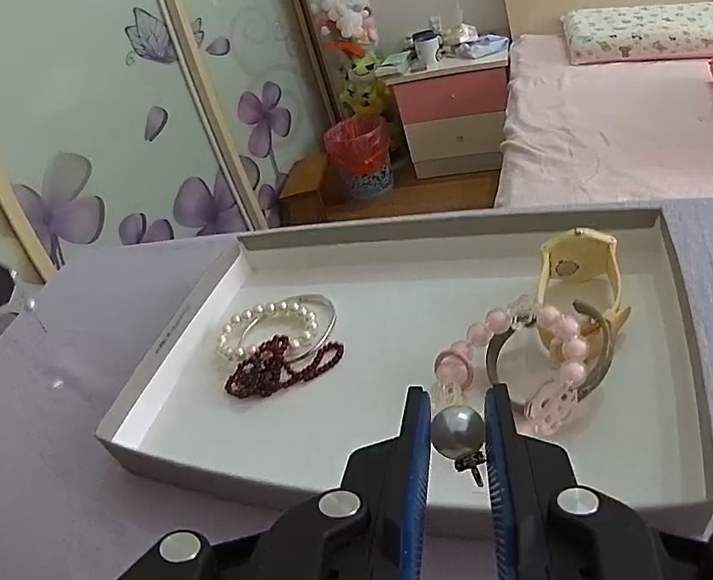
Prompt: is the camera less than 450 centimetres away from the spot at <280, 19>
Response: yes

Prompt: is the camera less than 20 centimetres away from the grey pearl earring at <457, 429>
Response: yes

Prompt: is the camera less than 10 centimetres away from the shallow white tray at <693, 399>
Response: no

Prompt: is the camera less than 100 centimetres away from the spot at <366, 188>
Response: no

Prompt: is the camera less than 200 centimetres away from the spot at <666, 127>
Response: yes

Prompt: is the camera less than 10 centimetres away from the spot at <675, 385>
Response: no

